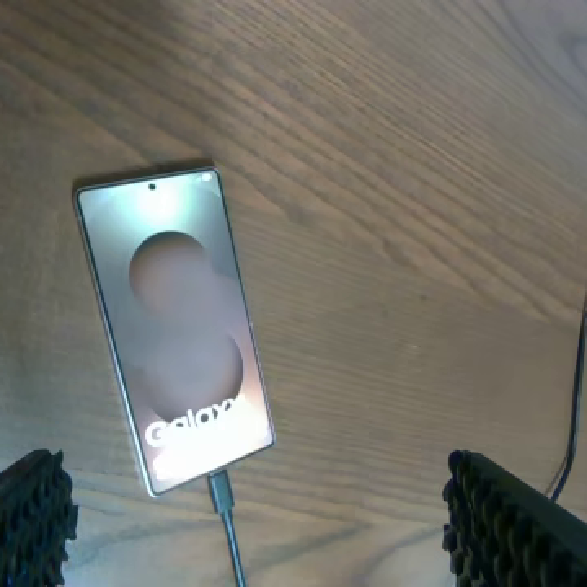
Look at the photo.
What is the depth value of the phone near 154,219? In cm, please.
26.9 cm from the camera.
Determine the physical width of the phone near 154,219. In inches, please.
Something like 3.0 in.
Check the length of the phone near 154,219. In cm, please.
Maybe 15.9 cm.
